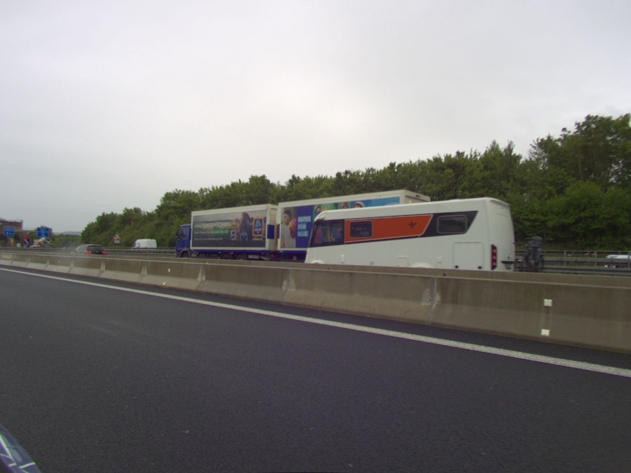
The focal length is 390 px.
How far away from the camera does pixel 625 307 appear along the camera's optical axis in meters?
5.20

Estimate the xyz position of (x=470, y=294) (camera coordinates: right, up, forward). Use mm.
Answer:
(2508, -908, 6421)

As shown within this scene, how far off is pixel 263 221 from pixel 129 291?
11151 millimetres

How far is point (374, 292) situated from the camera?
7.65 m

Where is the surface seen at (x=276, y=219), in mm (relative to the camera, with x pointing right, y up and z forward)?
(-2180, 927, 21714)

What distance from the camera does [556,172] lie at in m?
38.4

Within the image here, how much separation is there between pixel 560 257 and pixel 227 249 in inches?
732

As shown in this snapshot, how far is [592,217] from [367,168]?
49253 mm

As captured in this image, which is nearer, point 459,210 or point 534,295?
point 534,295

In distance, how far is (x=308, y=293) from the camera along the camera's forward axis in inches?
339

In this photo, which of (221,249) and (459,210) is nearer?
(459,210)

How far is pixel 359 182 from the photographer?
5885 centimetres

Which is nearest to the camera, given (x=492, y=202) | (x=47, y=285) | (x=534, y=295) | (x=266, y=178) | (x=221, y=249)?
(x=534, y=295)

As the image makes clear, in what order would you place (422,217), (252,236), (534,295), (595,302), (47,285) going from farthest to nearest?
(252,236), (47,285), (422,217), (534,295), (595,302)

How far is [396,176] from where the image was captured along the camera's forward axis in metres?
56.9

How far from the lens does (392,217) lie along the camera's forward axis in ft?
41.3

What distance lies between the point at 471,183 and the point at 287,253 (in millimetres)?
31989

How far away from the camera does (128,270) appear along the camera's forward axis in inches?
566

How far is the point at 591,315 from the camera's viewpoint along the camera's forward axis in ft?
17.7

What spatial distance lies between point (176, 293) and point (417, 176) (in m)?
48.0

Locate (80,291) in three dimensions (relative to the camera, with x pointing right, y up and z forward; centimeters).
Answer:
(-723, -164, 1193)

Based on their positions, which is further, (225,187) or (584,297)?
(225,187)

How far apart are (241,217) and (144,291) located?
1228cm
